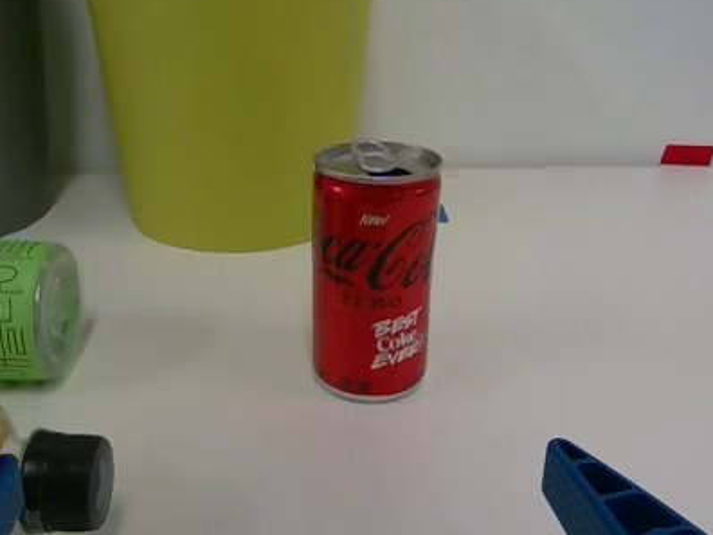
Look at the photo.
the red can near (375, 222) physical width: 4.8 centimeters
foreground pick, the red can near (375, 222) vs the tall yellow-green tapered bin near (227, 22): the red can
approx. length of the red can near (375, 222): 11.0 centimeters
